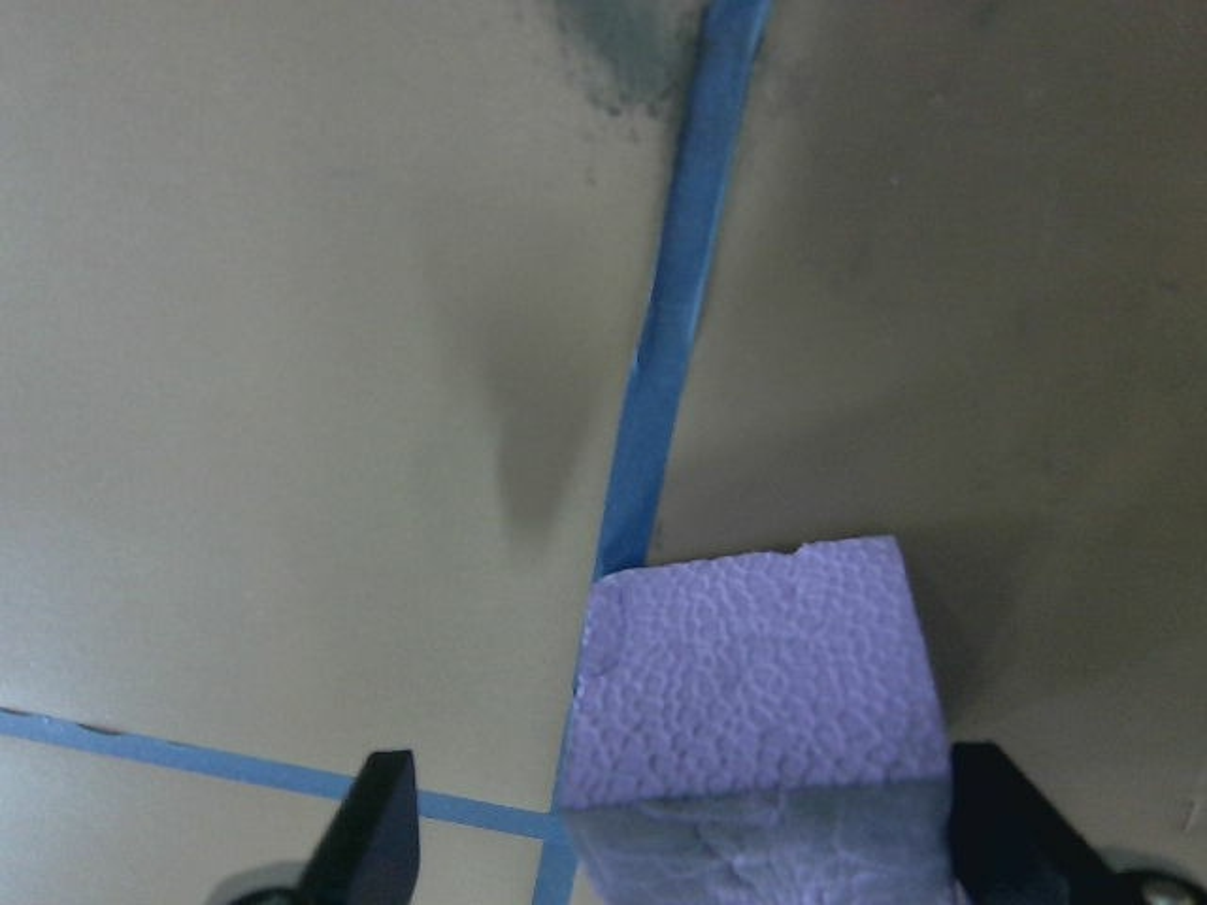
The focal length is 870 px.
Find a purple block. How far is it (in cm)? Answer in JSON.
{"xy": [757, 670], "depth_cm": 14.3}
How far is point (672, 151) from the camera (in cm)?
14.0
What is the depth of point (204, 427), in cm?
17.3
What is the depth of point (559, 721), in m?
0.20
